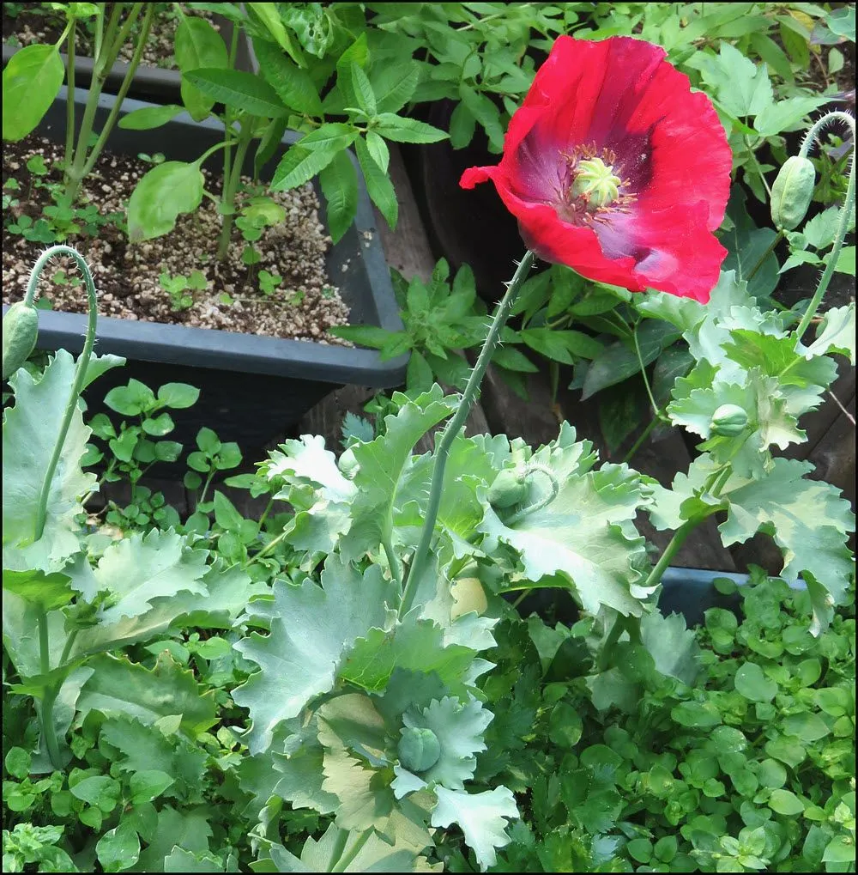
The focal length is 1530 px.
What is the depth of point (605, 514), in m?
0.626
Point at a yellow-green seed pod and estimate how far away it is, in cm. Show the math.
Location: (793, 192)
Endpoints: (782, 229), (802, 157)
Size in the image = sqrt((802 - 782)**2 + (229 - 157)**2) = 75 px
True size ~ 3.2 cm
Depth = focal length * true size / size in the image = 1530 * 3.2 / 75 = 65.3 cm
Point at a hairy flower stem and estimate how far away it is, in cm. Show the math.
Location: (48, 478)
Endpoints: (51, 762), (69, 247)
Size in the image = sqrt((69 - 51)**2 + (762 - 247)**2) = 515 px
True size ~ 20.5 cm
Depth = focal length * true size / size in the image = 1530 * 20.5 / 515 = 60.9 cm
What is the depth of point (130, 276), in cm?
95.9
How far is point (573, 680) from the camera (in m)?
0.769
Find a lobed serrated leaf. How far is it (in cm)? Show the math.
Location: (308, 643)
Endpoints: (246, 738), (371, 568)
Size in the image = sqrt((371 - 246)**2 + (738 - 568)**2) = 211 px
True size ~ 8.2 cm
Depth = focal length * true size / size in the image = 1530 * 8.2 / 211 = 59.5 cm
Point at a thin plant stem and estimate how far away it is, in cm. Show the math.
Location: (456, 428)
Endpoints: (399, 614), (528, 252)
Size in the image = sqrt((528 - 399)**2 + (614 - 252)**2) = 384 px
True size ~ 13.8 cm
Depth = focal length * true size / size in the image = 1530 * 13.8 / 384 = 55.0 cm
